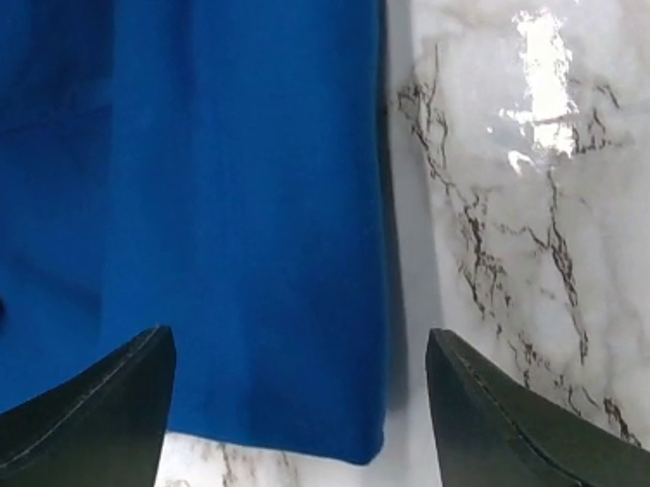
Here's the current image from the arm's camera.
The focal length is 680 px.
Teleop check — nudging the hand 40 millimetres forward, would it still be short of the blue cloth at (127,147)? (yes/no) Yes.
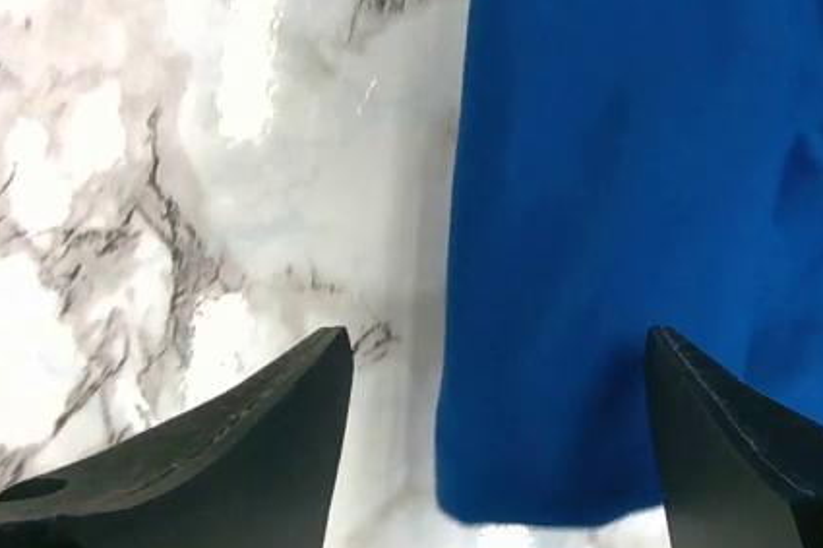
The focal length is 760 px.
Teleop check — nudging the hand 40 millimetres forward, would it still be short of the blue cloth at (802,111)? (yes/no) Yes.
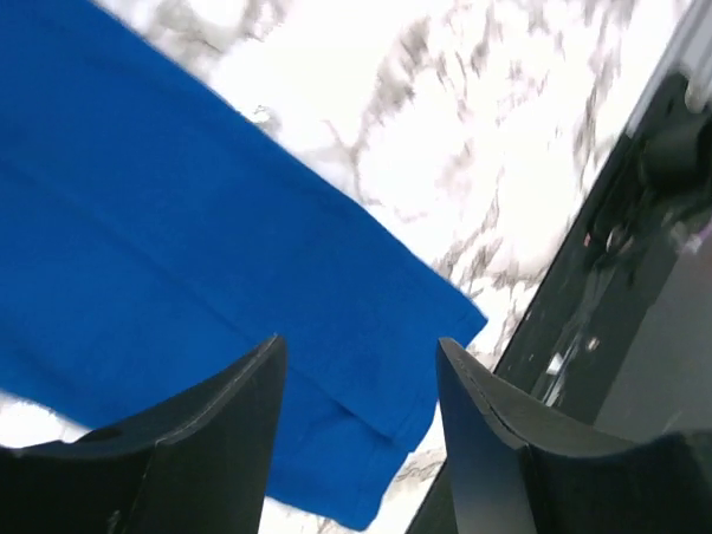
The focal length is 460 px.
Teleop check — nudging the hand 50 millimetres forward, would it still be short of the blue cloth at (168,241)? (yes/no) Yes.
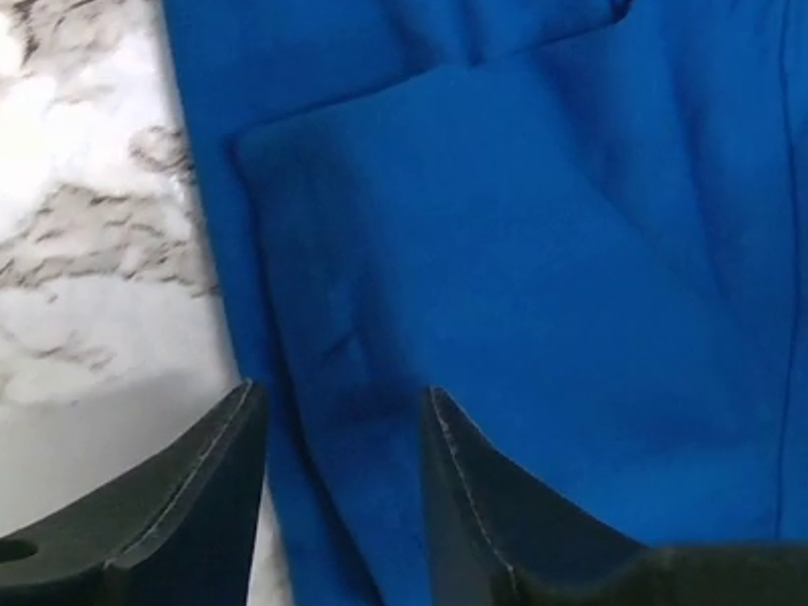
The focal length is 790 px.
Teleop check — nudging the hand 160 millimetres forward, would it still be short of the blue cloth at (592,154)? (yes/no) No.
